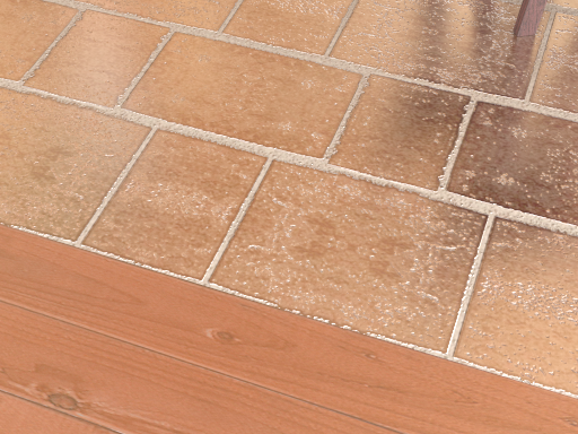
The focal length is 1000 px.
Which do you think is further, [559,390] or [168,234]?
[168,234]

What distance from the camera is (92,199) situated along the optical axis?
7.38ft

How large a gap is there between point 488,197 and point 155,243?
0.75 metres

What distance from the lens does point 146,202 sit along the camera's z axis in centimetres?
225

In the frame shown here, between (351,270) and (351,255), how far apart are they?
0.13 feet

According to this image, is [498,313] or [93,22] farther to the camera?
[93,22]

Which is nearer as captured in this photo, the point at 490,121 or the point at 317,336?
the point at 317,336

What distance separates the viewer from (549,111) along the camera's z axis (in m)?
2.50

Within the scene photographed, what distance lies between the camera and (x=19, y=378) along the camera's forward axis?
191 centimetres

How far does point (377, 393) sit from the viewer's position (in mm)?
1918

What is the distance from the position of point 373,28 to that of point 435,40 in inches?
6.6

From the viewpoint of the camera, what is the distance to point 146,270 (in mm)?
2110

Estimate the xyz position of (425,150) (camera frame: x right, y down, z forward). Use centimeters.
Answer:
(32, -16, 239)

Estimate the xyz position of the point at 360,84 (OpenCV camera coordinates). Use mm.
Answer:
(180, -336, 2554)

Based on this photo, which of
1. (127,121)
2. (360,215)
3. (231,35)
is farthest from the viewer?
(231,35)

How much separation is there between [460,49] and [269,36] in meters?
0.50

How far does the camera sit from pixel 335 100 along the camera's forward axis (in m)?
2.51

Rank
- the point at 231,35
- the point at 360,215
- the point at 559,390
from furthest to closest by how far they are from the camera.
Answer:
the point at 231,35
the point at 360,215
the point at 559,390

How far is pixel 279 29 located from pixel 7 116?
77 centimetres

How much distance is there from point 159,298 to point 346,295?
385mm

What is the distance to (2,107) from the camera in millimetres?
2459

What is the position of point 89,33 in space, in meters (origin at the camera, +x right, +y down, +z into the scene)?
(-0.54, -0.50, 2.68)

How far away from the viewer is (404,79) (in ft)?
8.43
